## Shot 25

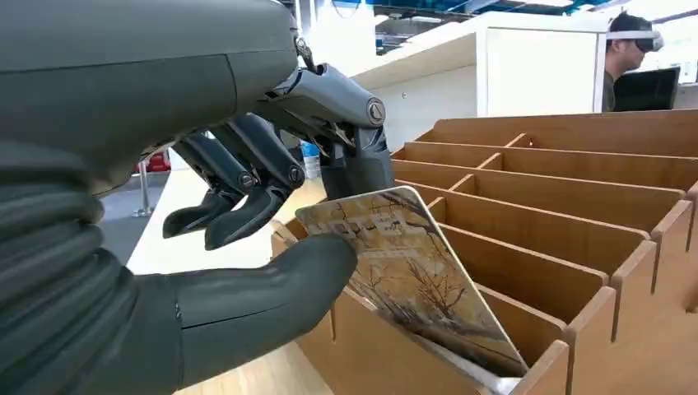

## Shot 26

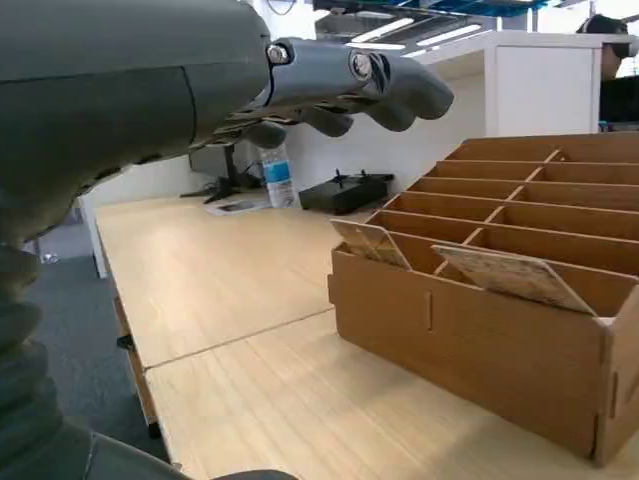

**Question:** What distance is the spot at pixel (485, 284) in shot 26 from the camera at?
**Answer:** 8.6in

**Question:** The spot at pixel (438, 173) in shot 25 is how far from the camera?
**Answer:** 9.5in

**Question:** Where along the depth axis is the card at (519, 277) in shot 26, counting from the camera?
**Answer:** 7.5in

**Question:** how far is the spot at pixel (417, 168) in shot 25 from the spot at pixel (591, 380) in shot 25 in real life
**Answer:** 6.7in

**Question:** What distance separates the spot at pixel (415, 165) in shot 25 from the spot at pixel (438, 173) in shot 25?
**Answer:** 1.0in

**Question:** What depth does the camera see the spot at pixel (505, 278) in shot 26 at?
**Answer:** 7.8in

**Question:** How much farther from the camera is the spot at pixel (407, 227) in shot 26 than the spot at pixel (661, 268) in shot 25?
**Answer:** 8.0in

